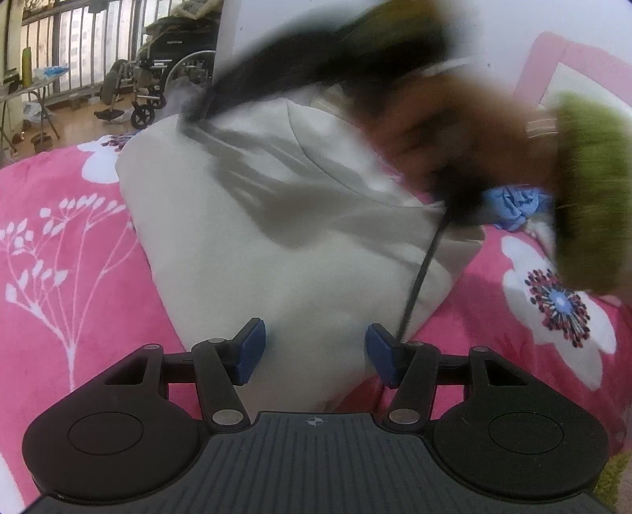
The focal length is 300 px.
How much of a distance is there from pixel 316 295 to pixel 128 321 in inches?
4.79

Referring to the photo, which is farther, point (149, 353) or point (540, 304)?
point (540, 304)

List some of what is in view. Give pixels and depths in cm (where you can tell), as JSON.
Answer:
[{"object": "folding table", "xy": [39, 83]}, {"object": "pink headboard", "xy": [554, 62]}, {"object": "wheelchair", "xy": [164, 78], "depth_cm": 121.0}, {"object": "blue crumpled cloth", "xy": [515, 206], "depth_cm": 35.0}, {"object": "cream hooded garment", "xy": [275, 222]}, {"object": "pink flowered blanket", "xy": [68, 246], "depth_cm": 17.9}]

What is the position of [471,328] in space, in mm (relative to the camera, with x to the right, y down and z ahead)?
(127, 58, 215)

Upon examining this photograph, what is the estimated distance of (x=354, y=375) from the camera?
5.68 inches

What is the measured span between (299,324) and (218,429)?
9.1 cm

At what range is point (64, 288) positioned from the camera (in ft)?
0.51

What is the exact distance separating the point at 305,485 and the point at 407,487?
0.02 metres

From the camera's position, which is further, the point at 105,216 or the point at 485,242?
the point at 485,242

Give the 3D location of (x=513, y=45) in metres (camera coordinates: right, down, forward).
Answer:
(0.672, -0.728, 0.653)

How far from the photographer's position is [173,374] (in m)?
0.09

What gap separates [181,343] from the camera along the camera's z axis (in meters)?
0.16

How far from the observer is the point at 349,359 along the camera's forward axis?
0.14 m

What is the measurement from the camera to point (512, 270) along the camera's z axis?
11.37 inches

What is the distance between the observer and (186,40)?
3.649 ft

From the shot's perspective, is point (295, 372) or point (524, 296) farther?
point (524, 296)

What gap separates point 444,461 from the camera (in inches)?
1.75

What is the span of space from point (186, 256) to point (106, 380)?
0.10 m
